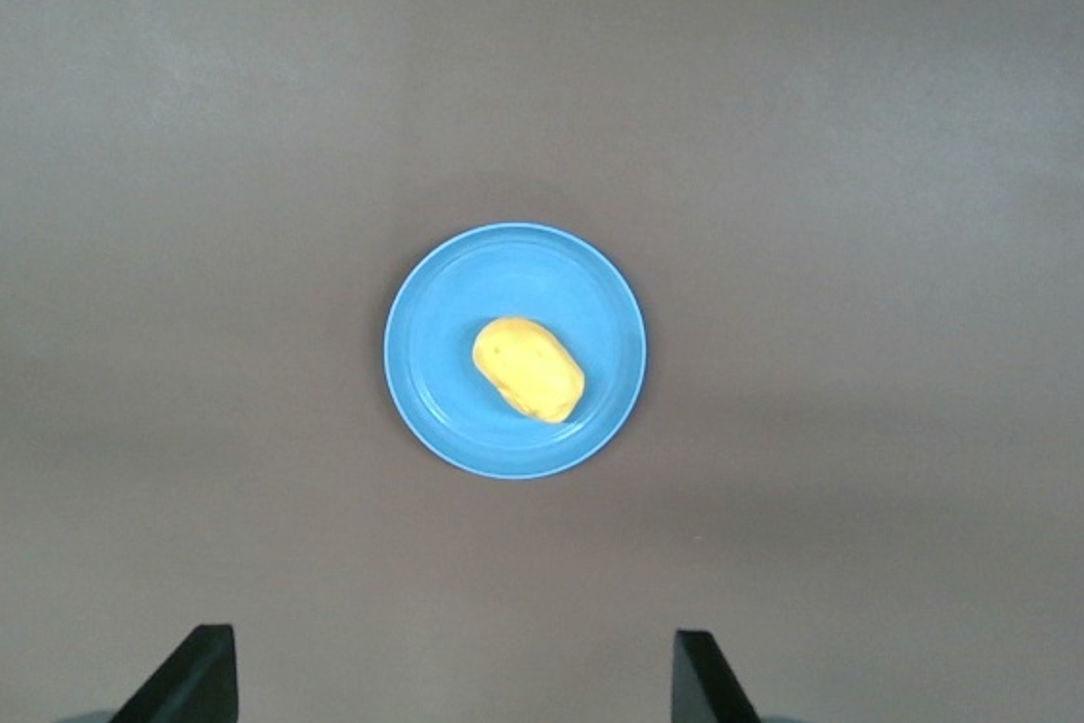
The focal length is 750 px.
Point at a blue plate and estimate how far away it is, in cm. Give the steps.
Location: (508, 268)
Edge pixels: (385, 350), (644, 350)
Size in pixels = 644 − 385 = 259 px
True size ≈ 19.7 cm
Depth = focal length × true size ÷ size in pixels = 750 × 19.7 ÷ 259 = 57.0 cm
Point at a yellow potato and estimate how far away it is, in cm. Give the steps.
Location: (519, 354)
Edge pixels: (487, 325), (571, 410)
Size in pixels = √((571 − 487)² + (410 − 325)²) = 120 px
True size ≈ 8.7 cm
Depth = focal length × true size ÷ size in pixels = 750 × 8.7 ÷ 120 = 54.4 cm
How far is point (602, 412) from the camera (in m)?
0.579
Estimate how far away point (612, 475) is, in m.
0.608
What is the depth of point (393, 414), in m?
0.596
